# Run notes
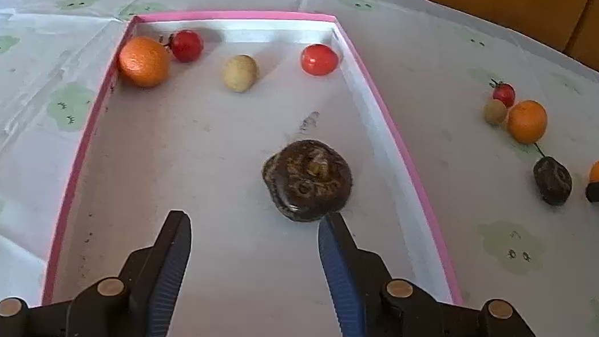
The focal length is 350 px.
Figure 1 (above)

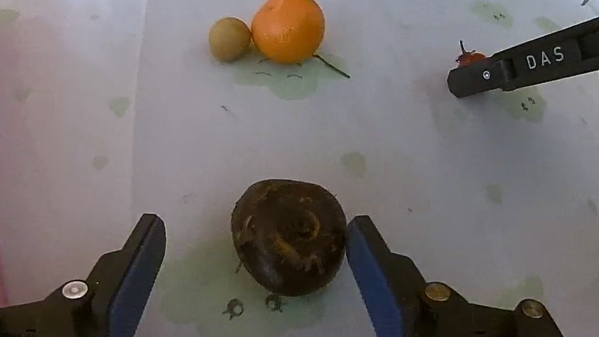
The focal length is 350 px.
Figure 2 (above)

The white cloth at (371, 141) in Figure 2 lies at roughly 16.9 cm from the camera.
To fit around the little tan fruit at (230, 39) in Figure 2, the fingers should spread 2.4 cm.
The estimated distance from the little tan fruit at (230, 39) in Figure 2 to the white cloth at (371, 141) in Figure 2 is 9.0 cm.
